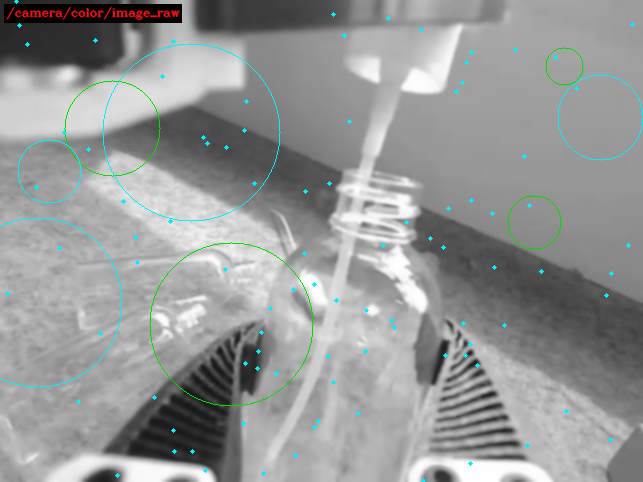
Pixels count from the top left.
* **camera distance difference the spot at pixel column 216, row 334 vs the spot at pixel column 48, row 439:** 8 cm
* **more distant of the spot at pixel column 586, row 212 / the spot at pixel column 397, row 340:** The spot at pixel column 586, row 212
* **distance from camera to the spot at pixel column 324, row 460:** 11 cm
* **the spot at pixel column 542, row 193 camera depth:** 44 cm
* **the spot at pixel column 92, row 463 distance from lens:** 7 cm
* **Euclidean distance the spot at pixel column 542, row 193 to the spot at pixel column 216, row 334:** 33 cm
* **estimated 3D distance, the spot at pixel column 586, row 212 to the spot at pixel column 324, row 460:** 40 cm
